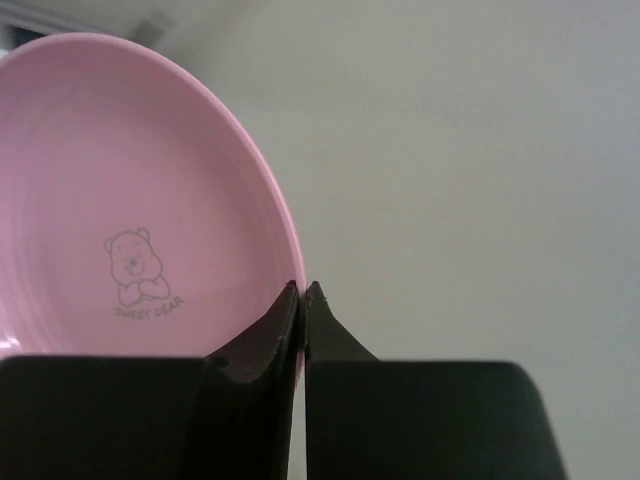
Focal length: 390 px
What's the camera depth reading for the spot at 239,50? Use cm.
Approximately 51.8 cm.
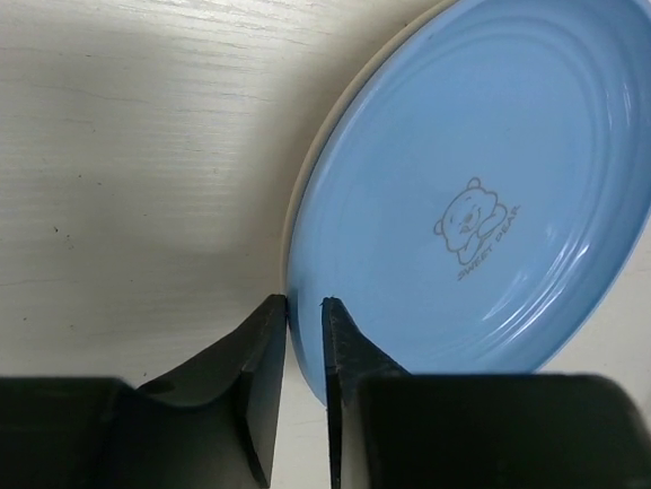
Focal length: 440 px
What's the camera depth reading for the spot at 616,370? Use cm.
Approximately 36.1 cm.
